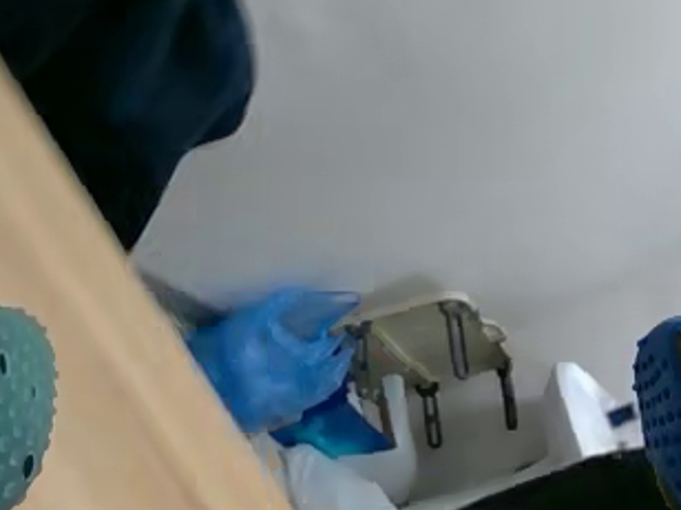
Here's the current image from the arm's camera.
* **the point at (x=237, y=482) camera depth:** 53 cm
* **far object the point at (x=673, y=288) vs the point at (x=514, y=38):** the point at (x=673, y=288)
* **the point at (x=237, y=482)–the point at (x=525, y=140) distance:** 134 cm
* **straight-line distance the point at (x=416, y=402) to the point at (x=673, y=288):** 80 cm
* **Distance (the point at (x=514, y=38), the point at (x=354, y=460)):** 129 cm
